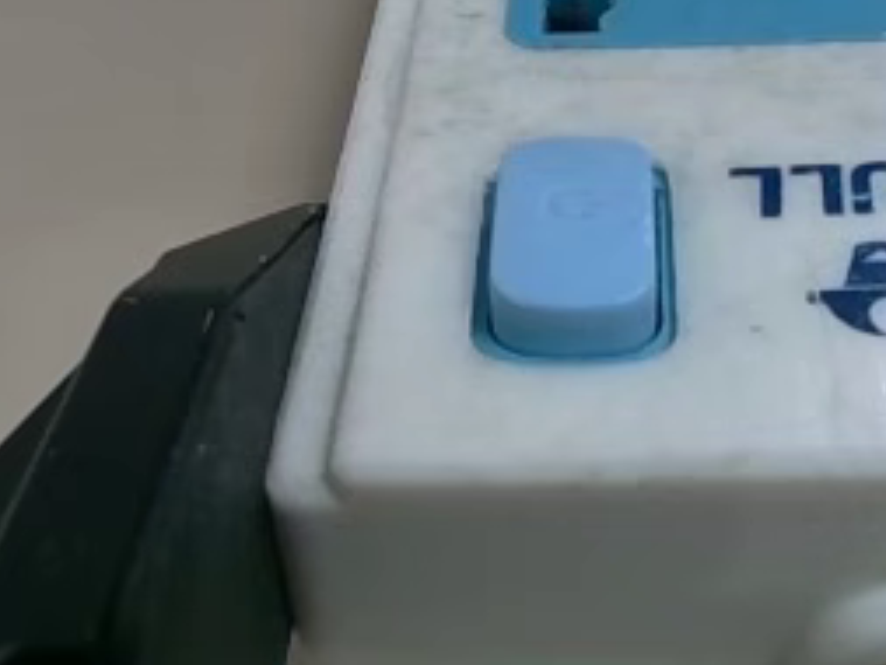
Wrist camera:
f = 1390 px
What's the blue rocker switch's width?
=> 1.2 cm
